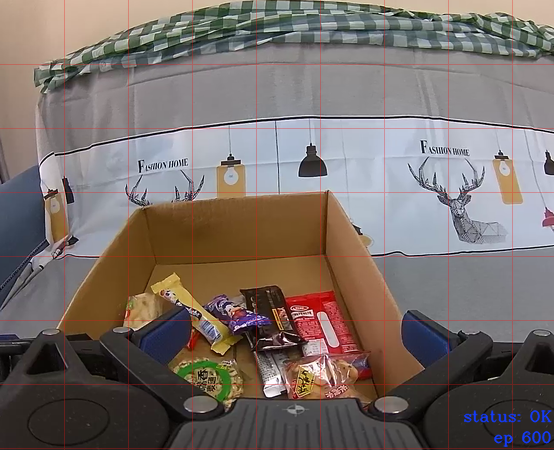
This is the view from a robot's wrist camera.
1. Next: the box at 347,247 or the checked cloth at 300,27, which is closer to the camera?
box
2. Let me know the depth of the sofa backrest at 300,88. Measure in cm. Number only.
63.2
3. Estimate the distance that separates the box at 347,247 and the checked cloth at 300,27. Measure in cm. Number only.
50.7
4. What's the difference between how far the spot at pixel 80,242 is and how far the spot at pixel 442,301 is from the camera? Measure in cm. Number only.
23.2
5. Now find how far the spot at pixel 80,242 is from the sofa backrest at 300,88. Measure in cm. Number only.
58.3
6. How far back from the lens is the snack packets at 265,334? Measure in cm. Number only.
30.9
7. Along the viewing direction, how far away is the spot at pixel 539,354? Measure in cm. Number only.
6.3
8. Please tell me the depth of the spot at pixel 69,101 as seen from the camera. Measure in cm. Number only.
62.8
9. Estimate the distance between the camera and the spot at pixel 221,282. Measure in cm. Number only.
44.4
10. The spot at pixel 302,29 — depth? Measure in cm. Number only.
60.0
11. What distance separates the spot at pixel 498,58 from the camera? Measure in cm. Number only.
60.5
